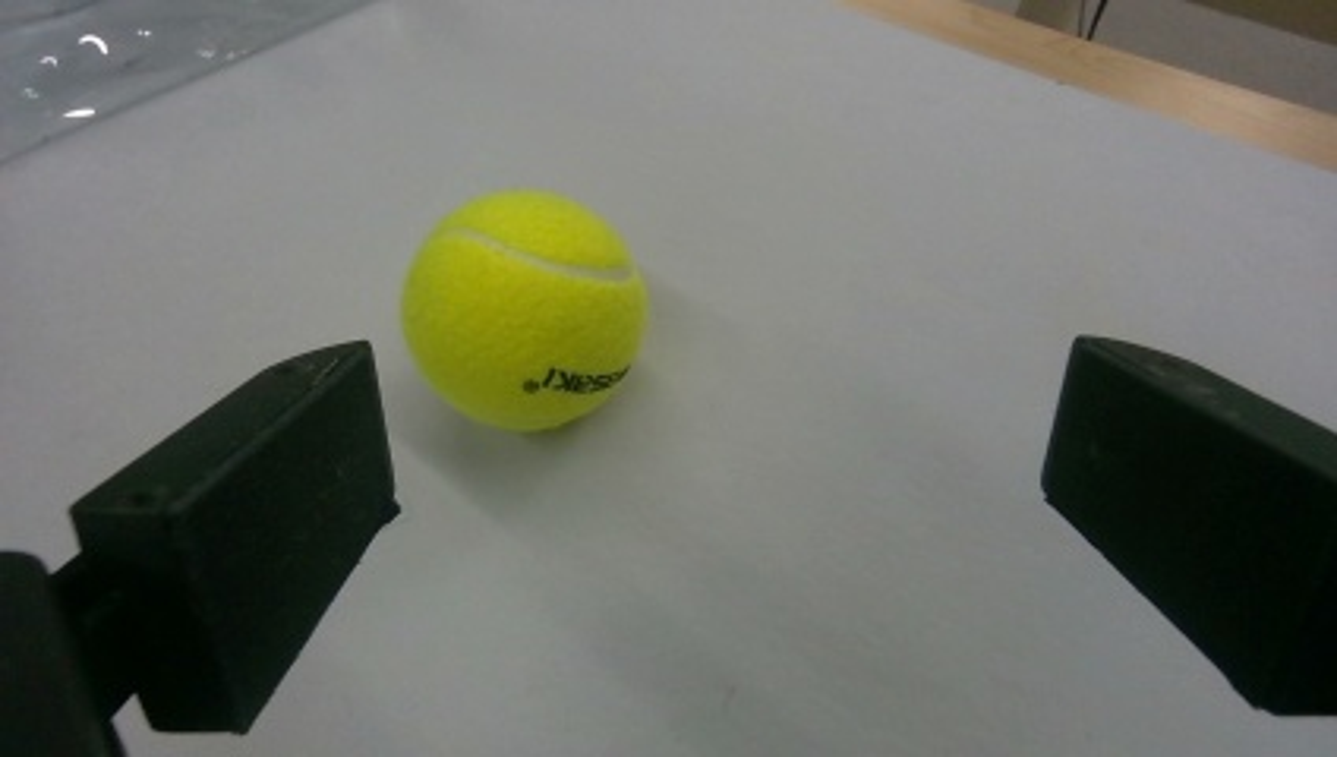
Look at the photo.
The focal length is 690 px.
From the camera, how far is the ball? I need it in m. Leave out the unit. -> 0.166
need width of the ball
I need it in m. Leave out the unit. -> 0.064
